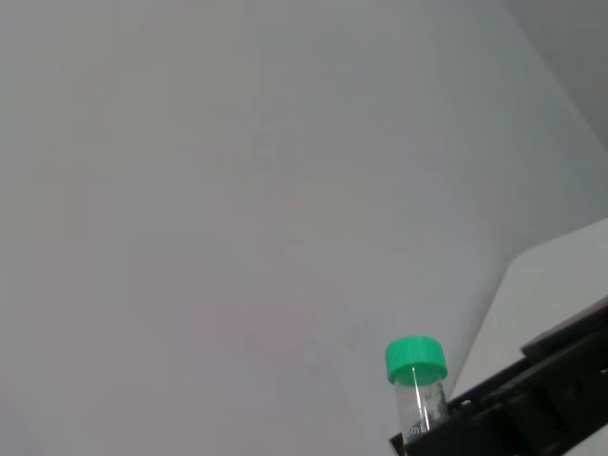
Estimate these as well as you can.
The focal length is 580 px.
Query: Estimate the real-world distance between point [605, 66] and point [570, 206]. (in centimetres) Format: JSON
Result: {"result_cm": 24.0}
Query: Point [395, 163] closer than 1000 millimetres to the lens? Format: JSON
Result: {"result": true}
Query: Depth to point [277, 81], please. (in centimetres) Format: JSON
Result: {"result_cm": 55.0}
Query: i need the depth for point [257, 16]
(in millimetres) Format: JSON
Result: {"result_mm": 558}
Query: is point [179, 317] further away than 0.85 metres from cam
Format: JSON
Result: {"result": false}
